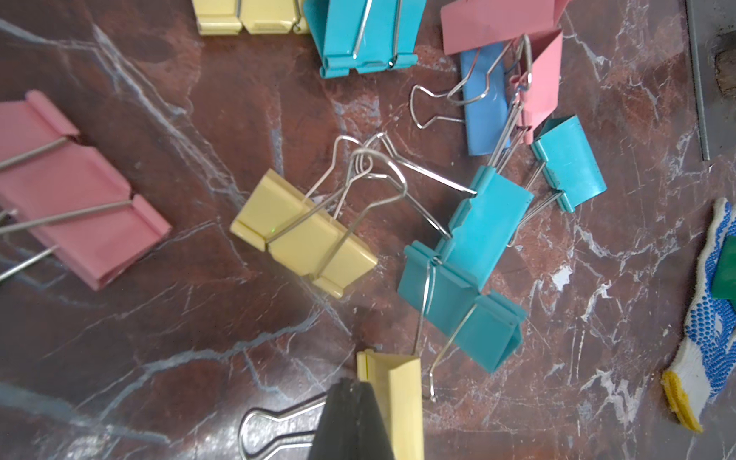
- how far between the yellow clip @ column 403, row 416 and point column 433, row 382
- 4.5 cm
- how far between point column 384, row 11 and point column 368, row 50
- 1.4 cm
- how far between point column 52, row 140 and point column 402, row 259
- 13.2 cm
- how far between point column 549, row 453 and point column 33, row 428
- 26.2 cm
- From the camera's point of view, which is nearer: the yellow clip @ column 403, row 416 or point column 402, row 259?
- the yellow clip @ column 403, row 416
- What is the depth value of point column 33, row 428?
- 8.1 cm
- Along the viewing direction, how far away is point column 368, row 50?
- 12.0 cm
